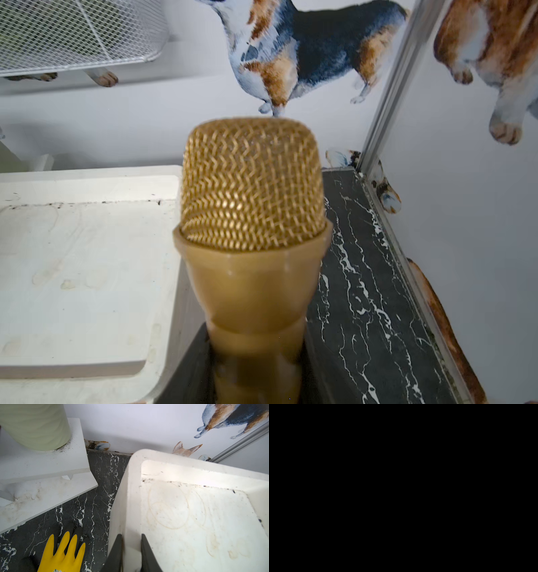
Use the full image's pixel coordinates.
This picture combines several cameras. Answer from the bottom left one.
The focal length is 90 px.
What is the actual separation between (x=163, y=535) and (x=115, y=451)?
411 millimetres

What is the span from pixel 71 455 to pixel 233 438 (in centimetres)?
68.5

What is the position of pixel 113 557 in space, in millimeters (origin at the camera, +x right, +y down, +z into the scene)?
(-11, 41, 58)

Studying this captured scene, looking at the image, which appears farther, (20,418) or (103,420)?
(103,420)

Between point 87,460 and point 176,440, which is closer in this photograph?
point 87,460

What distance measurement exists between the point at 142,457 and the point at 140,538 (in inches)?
2.94

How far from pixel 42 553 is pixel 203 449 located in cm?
75.8

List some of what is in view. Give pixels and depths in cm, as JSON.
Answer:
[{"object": "yellow glove", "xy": [62, 553], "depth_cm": 24.6}]

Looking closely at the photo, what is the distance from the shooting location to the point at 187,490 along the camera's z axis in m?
0.142

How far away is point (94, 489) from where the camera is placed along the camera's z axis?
1.153 feet

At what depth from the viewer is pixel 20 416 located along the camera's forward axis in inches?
4.82

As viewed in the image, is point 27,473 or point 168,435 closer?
point 27,473

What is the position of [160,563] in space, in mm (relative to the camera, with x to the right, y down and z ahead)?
(32, 78, 100)

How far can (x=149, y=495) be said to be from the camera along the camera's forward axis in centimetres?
12.3

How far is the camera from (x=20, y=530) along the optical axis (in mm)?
256

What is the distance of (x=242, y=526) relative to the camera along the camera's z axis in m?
0.145

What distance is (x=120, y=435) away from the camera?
375mm

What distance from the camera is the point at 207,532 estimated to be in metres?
0.124
